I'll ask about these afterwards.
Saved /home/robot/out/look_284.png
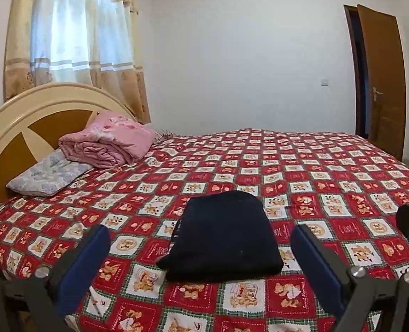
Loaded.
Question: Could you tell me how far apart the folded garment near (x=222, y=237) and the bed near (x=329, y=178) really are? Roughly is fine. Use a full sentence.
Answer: The 3D distance between the folded garment near (x=222, y=237) and the bed near (x=329, y=178) comes to 0.5 m.

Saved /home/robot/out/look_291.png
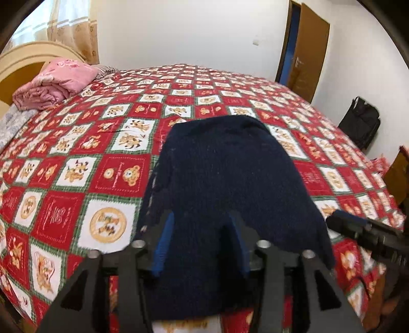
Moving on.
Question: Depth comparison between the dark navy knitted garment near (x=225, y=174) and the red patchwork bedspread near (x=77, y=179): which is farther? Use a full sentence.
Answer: Given the dark navy knitted garment near (x=225, y=174) and the red patchwork bedspread near (x=77, y=179), the farther one from the lens is the red patchwork bedspread.

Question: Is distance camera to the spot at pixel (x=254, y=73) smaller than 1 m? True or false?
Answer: false

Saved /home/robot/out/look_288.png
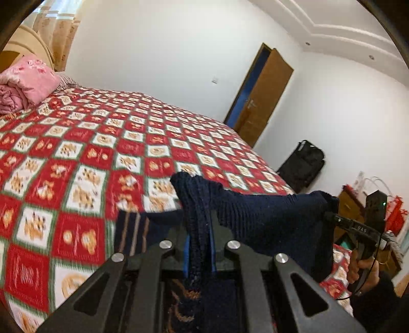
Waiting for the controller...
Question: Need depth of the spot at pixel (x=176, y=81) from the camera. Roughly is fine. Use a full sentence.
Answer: The distance between the lens and the spot at pixel (x=176, y=81) is 1.8 m.

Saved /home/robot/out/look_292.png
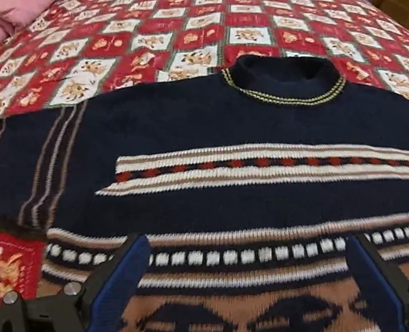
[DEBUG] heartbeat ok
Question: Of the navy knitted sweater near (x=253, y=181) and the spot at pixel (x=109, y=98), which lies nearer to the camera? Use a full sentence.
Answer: Between the navy knitted sweater near (x=253, y=181) and the spot at pixel (x=109, y=98), the one that comes first in depth is the navy knitted sweater near (x=253, y=181).

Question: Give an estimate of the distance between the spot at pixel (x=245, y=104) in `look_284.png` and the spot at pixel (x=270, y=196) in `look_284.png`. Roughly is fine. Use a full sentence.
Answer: Between the spot at pixel (x=245, y=104) in `look_284.png` and the spot at pixel (x=270, y=196) in `look_284.png`, the distance is 1.9 m.

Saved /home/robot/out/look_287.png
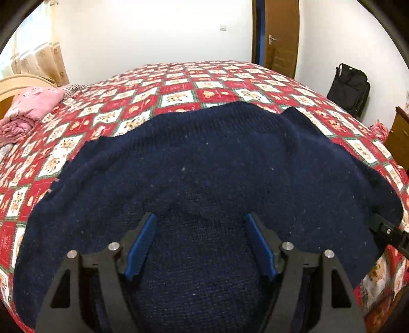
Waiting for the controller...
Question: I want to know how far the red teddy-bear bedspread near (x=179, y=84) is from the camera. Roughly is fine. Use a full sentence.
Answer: In camera coordinates, the red teddy-bear bedspread near (x=179, y=84) has a depth of 0.4 m.

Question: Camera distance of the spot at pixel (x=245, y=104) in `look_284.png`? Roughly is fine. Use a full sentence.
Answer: The range from the camera to the spot at pixel (x=245, y=104) in `look_284.png` is 2.4 m.

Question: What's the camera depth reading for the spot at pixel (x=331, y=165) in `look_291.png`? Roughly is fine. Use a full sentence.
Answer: Seen from the camera, the spot at pixel (x=331, y=165) in `look_291.png` lies at a depth of 0.3 m.

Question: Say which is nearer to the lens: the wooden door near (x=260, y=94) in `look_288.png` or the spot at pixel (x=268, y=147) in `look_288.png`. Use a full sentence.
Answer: Looking at the wooden door near (x=260, y=94) in `look_288.png` and the spot at pixel (x=268, y=147) in `look_288.png`, the camera sits closer to the wooden door near (x=260, y=94) in `look_288.png`.

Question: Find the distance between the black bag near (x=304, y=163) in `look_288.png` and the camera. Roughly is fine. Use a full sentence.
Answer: From the lens, the black bag near (x=304, y=163) in `look_288.png` is about 1.9 m away.

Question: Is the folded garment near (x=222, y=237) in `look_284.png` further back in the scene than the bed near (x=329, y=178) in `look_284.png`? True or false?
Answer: false

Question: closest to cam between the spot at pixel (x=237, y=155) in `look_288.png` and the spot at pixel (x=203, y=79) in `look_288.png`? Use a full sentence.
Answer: Looking at the spot at pixel (x=237, y=155) in `look_288.png` and the spot at pixel (x=203, y=79) in `look_288.png`, what sits nearer the lens is the spot at pixel (x=237, y=155) in `look_288.png`.

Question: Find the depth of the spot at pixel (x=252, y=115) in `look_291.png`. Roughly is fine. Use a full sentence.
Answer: The depth of the spot at pixel (x=252, y=115) in `look_291.png` is 0.4 m.

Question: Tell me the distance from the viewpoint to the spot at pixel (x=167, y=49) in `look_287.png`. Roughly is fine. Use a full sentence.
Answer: The spot at pixel (x=167, y=49) in `look_287.png` has a depth from the camera of 1.4 m.

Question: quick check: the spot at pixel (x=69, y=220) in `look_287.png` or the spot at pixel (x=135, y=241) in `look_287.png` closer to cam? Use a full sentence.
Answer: When the spot at pixel (x=69, y=220) in `look_287.png` and the spot at pixel (x=135, y=241) in `look_287.png` are compared by distance to the camera, the closer is the spot at pixel (x=135, y=241) in `look_287.png`.

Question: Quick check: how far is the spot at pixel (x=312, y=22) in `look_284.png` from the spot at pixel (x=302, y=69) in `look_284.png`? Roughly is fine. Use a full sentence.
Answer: As the crow flies, the spot at pixel (x=312, y=22) in `look_284.png` to the spot at pixel (x=302, y=69) in `look_284.png` is 0.6 m.

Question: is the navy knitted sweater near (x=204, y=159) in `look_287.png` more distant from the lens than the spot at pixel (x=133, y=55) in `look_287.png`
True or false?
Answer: false

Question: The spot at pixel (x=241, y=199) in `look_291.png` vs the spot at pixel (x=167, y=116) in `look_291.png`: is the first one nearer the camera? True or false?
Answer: true

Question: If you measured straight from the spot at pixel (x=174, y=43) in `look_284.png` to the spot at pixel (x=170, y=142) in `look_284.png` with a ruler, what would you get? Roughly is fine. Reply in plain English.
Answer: Straight-line distance, the spot at pixel (x=174, y=43) in `look_284.png` to the spot at pixel (x=170, y=142) in `look_284.png`: 1.5 m.

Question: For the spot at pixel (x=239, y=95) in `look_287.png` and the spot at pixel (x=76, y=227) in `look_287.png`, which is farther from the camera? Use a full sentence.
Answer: When the spot at pixel (x=239, y=95) in `look_287.png` and the spot at pixel (x=76, y=227) in `look_287.png` are compared by camera distance, the farther is the spot at pixel (x=239, y=95) in `look_287.png`.

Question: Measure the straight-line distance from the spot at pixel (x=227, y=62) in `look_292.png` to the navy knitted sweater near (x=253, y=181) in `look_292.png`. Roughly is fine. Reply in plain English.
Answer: Straight-line distance, the spot at pixel (x=227, y=62) in `look_292.png` to the navy knitted sweater near (x=253, y=181) in `look_292.png`: 0.2 m.

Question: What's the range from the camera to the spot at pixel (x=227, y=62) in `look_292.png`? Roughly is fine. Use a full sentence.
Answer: From where the picture was taken, the spot at pixel (x=227, y=62) in `look_292.png` is about 0.4 m away.

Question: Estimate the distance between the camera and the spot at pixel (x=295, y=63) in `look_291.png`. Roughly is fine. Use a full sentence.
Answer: From the lens, the spot at pixel (x=295, y=63) in `look_291.png` is about 1.5 m away.

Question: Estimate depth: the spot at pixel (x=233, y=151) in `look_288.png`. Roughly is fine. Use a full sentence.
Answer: The z-distance from the camera to the spot at pixel (x=233, y=151) in `look_288.png` is 0.9 m.

